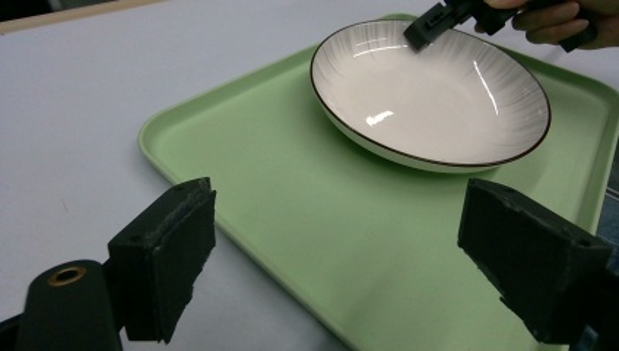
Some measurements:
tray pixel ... <292, 212>
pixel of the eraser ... No eraser in this image.
